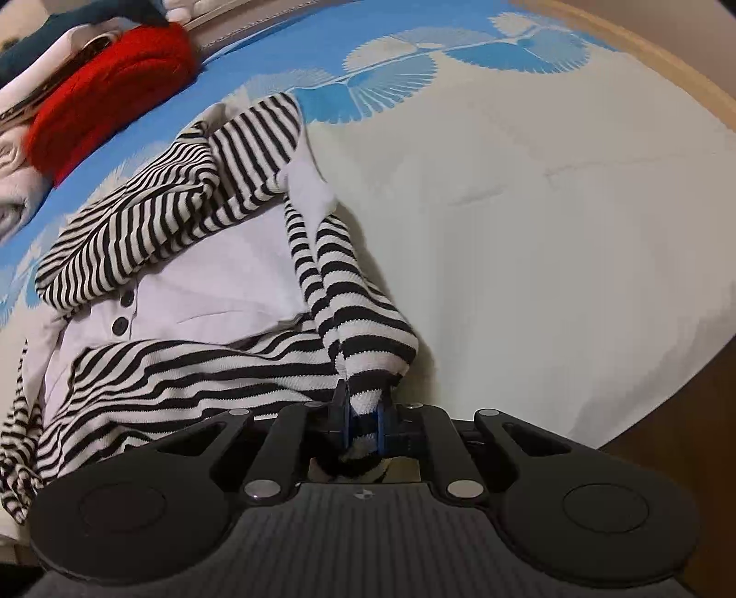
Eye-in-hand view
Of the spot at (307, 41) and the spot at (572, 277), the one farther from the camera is the spot at (307, 41).
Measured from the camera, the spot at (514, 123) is 29.7 centimetres away.
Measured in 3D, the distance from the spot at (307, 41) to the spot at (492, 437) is 84.3 centimetres.
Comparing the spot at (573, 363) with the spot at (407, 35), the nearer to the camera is the spot at (573, 363).
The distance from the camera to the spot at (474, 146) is 29.0 centimetres.
